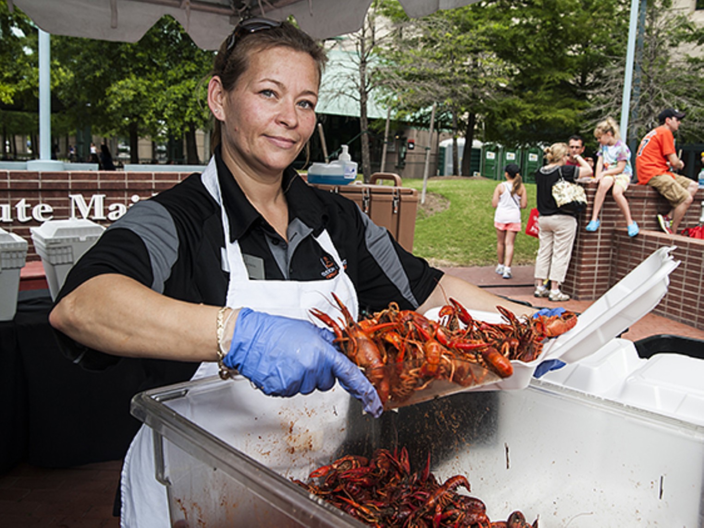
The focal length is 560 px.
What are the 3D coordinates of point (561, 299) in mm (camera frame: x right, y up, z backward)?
(3162, -539, -8461)

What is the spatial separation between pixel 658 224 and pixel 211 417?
29.8ft

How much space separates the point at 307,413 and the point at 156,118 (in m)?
19.5

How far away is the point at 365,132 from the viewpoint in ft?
37.4

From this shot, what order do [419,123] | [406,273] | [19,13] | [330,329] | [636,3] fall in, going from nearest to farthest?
[330,329] < [406,273] < [636,3] < [19,13] < [419,123]

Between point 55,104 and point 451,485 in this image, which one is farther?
point 55,104

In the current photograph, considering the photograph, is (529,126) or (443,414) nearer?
(443,414)

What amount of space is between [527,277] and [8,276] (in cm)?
927

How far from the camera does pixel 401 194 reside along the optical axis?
6.33m

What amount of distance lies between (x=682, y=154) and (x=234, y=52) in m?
31.1

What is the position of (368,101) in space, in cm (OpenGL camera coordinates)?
(77, 742, -2567)

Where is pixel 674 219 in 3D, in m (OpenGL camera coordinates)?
(5.09, 0.70, -8.86)

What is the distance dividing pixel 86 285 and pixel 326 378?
680 mm

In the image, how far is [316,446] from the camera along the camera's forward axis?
171 centimetres

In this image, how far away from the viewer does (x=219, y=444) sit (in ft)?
3.92

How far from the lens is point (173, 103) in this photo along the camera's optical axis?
18.3 metres

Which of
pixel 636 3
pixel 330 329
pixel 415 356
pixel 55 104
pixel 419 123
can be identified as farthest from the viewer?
pixel 419 123

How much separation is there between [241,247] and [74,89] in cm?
2112

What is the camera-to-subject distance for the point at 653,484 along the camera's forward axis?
155 centimetres

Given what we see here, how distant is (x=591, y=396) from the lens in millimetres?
1639

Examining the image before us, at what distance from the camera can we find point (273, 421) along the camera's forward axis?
1.64 m

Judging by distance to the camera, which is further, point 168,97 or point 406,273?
point 168,97

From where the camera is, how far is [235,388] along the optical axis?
5.27 feet
